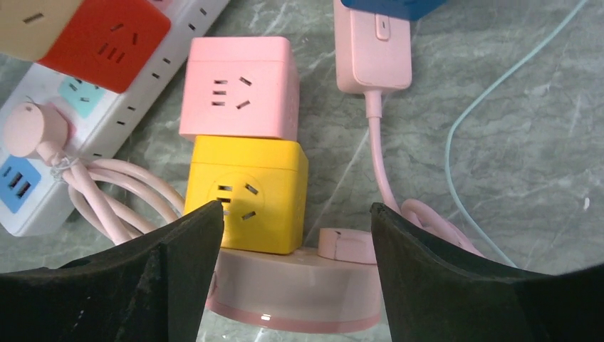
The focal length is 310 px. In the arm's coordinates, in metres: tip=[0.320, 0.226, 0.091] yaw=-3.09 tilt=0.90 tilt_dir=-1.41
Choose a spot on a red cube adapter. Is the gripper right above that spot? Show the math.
Red cube adapter: pixel (116, 30)
Where the gripper would land: (303, 203)
Error right in the picture ≈ -0.100 m
Error up in the picture ≈ 0.094 m
Picture right, in the arm's axes = (cos(yaw), sin(yaw)) = (cos(-3.09), sin(-3.09)) = (-0.999, -0.052)
Picture up, in the arm's axes = (-sin(yaw), cos(yaw)) = (0.052, -0.999)
Move = error right × picture right + error up × picture up = -0.100 × (-0.999, -0.052) + 0.094 × (0.052, -0.999) = (0.105, -0.089) m
Goal = tip + move = (0.320, 0.226) + (0.105, -0.089) = (0.425, 0.137) m
Length of the move = √(0.105² + (-0.089)²) = 0.138 m
Lined up (within 0.02 m)? 0.138 ≥ 0.02, so no
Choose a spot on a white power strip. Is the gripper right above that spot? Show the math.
White power strip: pixel (103, 113)
Where the gripper would land: (303, 203)
Error right in the picture ≈ -0.137 m
Error up in the picture ≈ 0.057 m
Picture right, in the arm's axes = (cos(yaw), sin(yaw)) = (cos(-3.09), sin(-3.09)) = (-0.999, -0.052)
Picture up, in the arm's axes = (-sin(yaw), cos(yaw)) = (0.052, -0.999)
Move = error right × picture right + error up × picture up = -0.137 × (-0.999, -0.052) + 0.057 × (0.052, -0.999) = (0.140, -0.050) m
Goal = tip + move = (0.320, 0.226) + (0.140, -0.050) = (0.460, 0.176) m
Length of the move = √(0.140² + (-0.050)²) = 0.149 m
Lined up (within 0.02 m)? 0.149 ≥ 0.02, so no
